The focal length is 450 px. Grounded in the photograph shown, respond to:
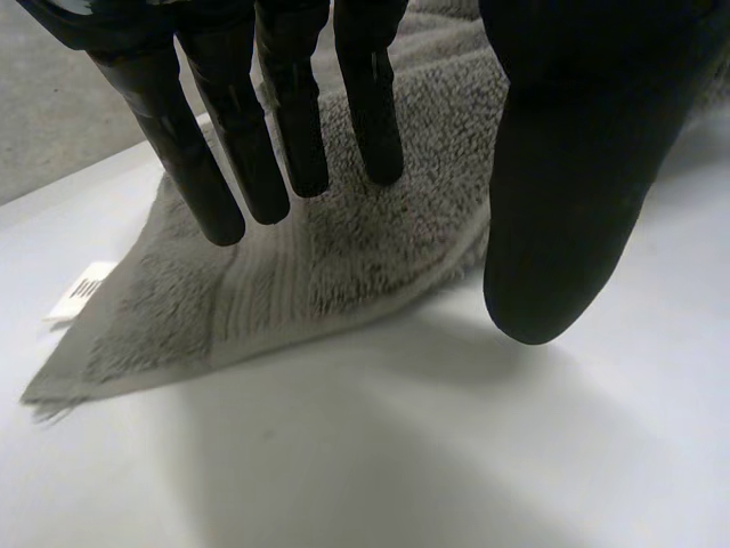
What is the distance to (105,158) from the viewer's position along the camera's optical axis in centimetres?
56.4

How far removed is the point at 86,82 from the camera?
0.533 metres

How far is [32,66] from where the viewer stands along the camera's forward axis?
499 mm

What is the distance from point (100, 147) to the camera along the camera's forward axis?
0.561 metres

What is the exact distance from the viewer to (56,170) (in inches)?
21.12

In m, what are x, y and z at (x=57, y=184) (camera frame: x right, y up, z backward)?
(-0.362, 0.110, -0.521)

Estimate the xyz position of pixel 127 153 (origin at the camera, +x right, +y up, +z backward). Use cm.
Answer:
(-29.6, 15.4, -55.0)

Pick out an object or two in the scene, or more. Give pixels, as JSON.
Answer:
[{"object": "small white label", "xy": [83, 291]}]

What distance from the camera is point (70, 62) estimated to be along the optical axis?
20.43 inches

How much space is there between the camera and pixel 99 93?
0.545 m

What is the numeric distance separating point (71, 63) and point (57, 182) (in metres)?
0.139

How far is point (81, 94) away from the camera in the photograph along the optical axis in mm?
533
